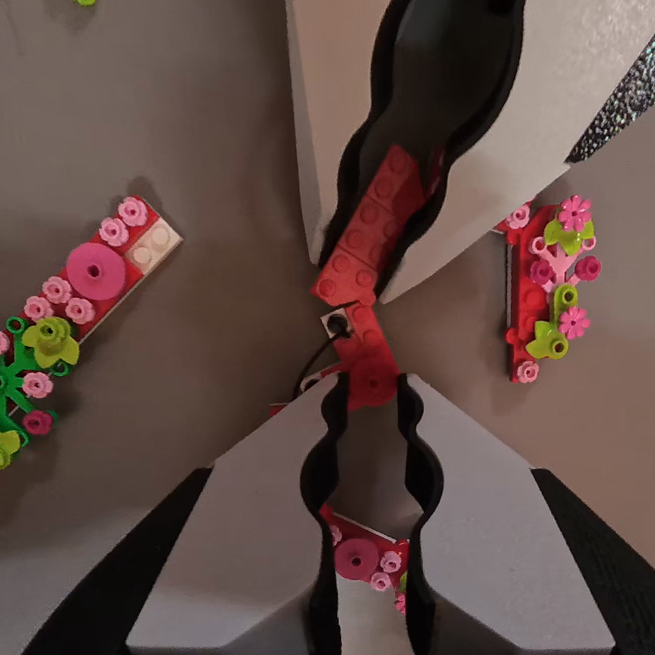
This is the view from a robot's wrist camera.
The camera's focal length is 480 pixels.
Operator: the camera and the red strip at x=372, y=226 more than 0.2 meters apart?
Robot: No.
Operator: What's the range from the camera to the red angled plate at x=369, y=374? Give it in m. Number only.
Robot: 0.151
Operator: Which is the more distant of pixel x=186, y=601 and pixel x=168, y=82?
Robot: pixel x=168, y=82
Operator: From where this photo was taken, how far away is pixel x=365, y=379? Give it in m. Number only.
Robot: 0.152
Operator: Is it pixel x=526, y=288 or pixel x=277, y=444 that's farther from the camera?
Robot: pixel x=526, y=288
